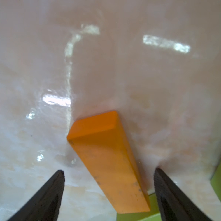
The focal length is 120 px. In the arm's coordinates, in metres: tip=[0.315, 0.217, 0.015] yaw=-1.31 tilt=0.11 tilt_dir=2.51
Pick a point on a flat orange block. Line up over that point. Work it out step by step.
Flat orange block: at (102, 153)
Where the gripper would land: (107, 178)
Offset right in the image ≈ -0.002 m
Offset up in the image ≈ 0.038 m
Image right, in the arm's axes = (cos(yaw), sin(yaw)) = (cos(-1.31), sin(-1.31)) = (0.258, -0.966)
Image up, in the arm's axes = (-sin(yaw), cos(yaw)) = (0.966, 0.258)
Move = offset right * image right + offset up * image up = -0.002 * (0.258, -0.966) + 0.038 * (0.966, 0.258) = (0.036, 0.012) m
Target = tip + move = (0.315, 0.217) + (0.036, 0.012) = (0.351, 0.229) m
Length of the move = sqrt(0.036^2 + 0.012^2) = 0.038 m
Already lined up (within 0.02 m)? 0.038 >= 0.02, so no
